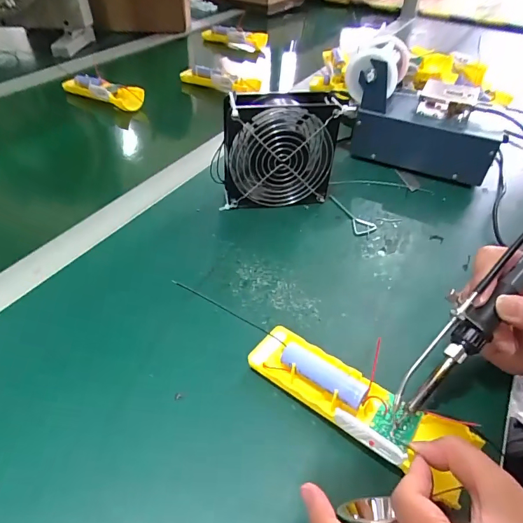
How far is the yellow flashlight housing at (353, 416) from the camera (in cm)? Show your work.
Endpoints: (258, 343), (461, 488)
True span: about 17.7 cm
Span in the image = sqrt((461 - 258)^2 + (488 - 343)^2) = 249 px
Focal length: about 400 px
Depth = focal length * true span / span in the image = 400 * 17.7 / 249 = 28.4 cm
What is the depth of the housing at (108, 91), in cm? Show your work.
Endpoints: (61, 83), (144, 102)
True span: about 14.5 cm
Span in the image = sqrt((144 - 61)^2 + (102 - 83)^2) = 85 px
Depth = focal length * true span / span in the image = 400 * 14.5 / 85 = 68.2 cm
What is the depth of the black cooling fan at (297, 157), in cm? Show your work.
Endpoints: (223, 113), (355, 113)
True span: about 15.0 cm
Span in the image = 355 - 223 = 132 px
Depth = focal length * true span / span in the image = 400 * 15.0 / 132 = 45.5 cm
